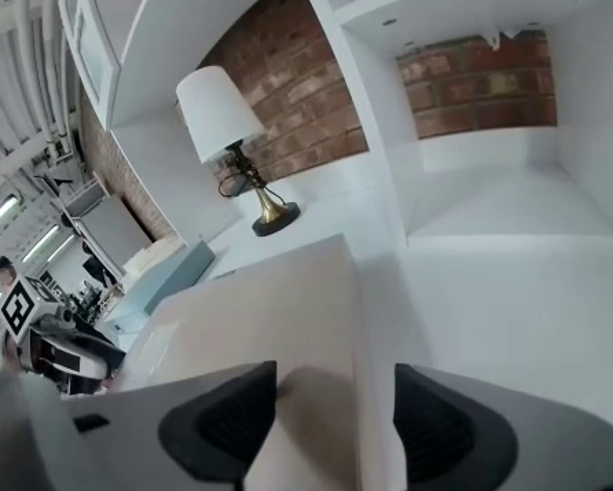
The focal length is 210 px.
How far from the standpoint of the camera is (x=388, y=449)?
94 mm

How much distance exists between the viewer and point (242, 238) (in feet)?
1.894

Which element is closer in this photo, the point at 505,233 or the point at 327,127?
the point at 505,233

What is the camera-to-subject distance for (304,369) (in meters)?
0.103

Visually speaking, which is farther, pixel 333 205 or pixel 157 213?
pixel 157 213

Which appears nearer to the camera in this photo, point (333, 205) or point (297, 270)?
point (297, 270)

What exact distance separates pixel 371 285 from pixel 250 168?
0.397 metres

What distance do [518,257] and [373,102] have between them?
0.702ft

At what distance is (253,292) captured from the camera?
16.5 cm

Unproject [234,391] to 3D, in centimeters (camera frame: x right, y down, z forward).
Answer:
(-2.8, 5.2, 6.5)

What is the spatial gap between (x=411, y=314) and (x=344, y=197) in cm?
35.7

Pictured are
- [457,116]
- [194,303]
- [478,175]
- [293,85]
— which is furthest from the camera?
[293,85]

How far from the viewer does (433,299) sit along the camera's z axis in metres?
0.169

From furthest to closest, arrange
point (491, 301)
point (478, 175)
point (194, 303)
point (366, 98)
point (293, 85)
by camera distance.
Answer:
point (293, 85), point (478, 175), point (194, 303), point (366, 98), point (491, 301)

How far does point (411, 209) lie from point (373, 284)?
4.82 inches

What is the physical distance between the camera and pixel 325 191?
0.540 metres

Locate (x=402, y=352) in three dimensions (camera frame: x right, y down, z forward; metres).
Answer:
(0.076, 0.087, 0.144)

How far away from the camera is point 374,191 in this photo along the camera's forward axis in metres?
0.433

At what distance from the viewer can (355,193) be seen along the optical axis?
1.552 feet

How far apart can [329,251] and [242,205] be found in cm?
68.5

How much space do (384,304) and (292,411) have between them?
0.138 meters

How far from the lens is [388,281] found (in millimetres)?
215

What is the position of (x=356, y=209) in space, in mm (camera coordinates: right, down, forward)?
(97, -71, 399)
